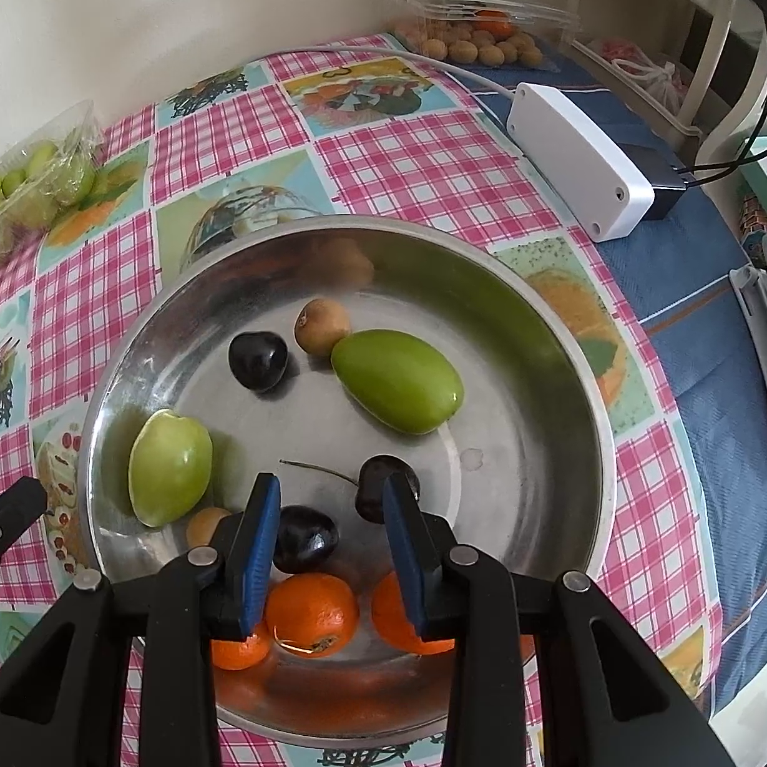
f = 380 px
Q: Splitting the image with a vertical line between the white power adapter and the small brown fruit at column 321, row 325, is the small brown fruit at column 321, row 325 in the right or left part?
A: left
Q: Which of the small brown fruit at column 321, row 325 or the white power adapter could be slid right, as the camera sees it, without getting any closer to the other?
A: the white power adapter
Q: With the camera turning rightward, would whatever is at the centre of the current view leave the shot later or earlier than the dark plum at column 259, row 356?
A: later
